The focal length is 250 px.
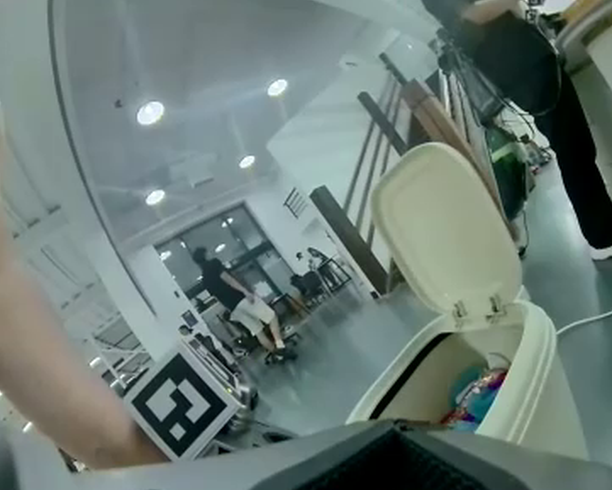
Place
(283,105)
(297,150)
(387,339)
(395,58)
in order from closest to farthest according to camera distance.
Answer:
(387,339) → (297,150) → (395,58) → (283,105)

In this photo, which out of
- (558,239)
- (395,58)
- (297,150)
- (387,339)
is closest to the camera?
(558,239)

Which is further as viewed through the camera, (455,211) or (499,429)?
(455,211)

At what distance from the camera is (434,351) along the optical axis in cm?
35.5

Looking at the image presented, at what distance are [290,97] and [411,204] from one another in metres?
7.428

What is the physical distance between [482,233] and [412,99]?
1.724 meters

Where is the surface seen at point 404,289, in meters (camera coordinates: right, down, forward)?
(0.955, 0.423, 2.377)

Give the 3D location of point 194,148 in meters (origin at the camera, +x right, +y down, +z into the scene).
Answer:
(-2.705, -2.300, 6.306)

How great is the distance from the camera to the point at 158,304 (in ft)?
21.150

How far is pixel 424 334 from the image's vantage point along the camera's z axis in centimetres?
35.9

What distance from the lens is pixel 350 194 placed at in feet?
9.994

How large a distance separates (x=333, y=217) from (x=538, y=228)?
1.905 m

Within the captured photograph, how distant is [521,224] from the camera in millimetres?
1575

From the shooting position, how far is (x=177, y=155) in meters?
6.144

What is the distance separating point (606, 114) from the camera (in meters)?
0.593

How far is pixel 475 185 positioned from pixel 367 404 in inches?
12.72

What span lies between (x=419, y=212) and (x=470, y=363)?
0.284 meters

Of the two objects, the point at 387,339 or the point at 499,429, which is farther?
the point at 387,339

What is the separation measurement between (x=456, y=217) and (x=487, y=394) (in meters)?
0.247

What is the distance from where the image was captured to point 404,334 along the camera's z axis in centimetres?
145.4

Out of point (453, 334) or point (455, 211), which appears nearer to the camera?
point (455, 211)

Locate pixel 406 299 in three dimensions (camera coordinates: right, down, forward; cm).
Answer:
(84.1, 45.5, 204.1)

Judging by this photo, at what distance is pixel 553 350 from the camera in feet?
0.562
